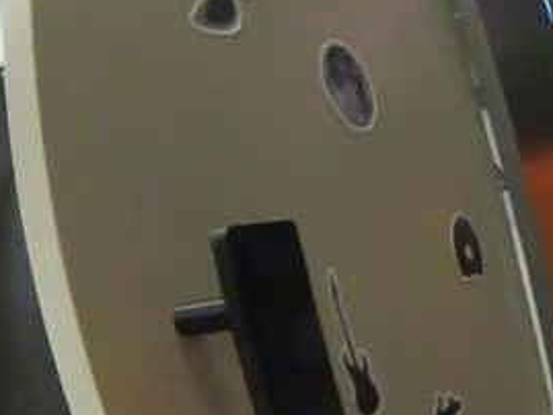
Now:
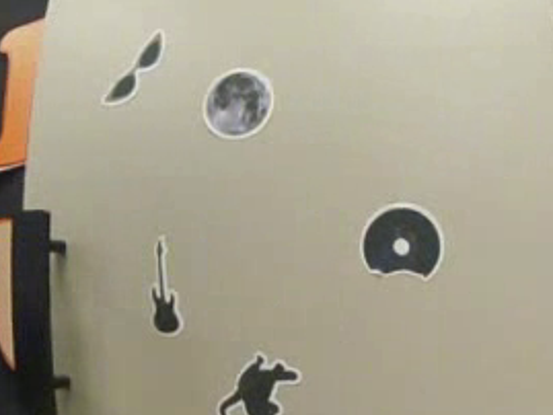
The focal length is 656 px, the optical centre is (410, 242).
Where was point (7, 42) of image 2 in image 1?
hidden
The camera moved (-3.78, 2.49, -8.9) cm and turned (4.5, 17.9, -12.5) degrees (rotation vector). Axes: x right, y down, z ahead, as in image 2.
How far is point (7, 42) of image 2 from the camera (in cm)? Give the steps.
Match in image 1: hidden, so can't triangulate
Estimated depth ≈ 105.3 cm
